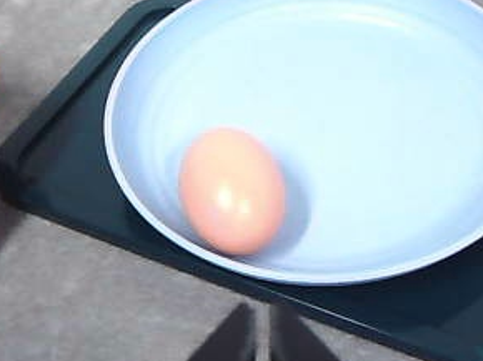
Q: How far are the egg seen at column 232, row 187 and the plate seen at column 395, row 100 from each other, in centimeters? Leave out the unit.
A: 11.2
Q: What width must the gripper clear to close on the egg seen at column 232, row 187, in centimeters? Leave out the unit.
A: 4.2
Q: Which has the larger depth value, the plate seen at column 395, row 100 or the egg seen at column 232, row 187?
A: plate
